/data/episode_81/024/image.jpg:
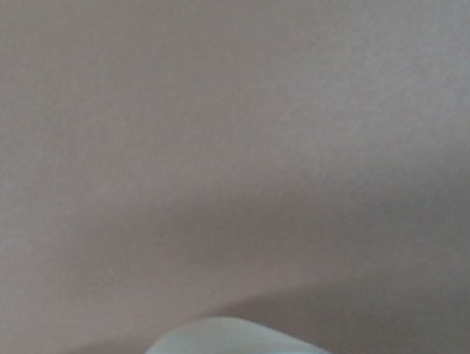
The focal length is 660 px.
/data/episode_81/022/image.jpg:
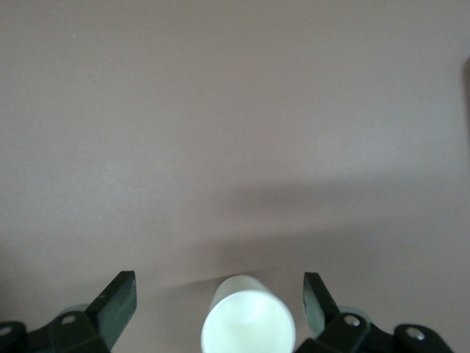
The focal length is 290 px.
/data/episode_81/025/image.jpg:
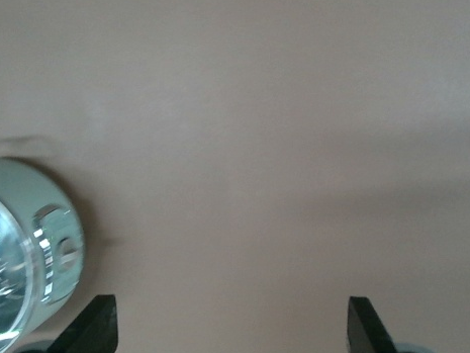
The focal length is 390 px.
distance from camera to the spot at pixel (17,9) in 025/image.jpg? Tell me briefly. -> Roughly 55.8 centimeters.
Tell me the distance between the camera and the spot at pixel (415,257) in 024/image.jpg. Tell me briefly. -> The depth is 26.7 centimeters.
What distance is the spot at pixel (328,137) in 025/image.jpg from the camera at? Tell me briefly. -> The spot at pixel (328,137) in 025/image.jpg sits about 54.5 centimeters away.
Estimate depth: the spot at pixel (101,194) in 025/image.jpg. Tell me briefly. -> I'd say 57.9 centimeters.
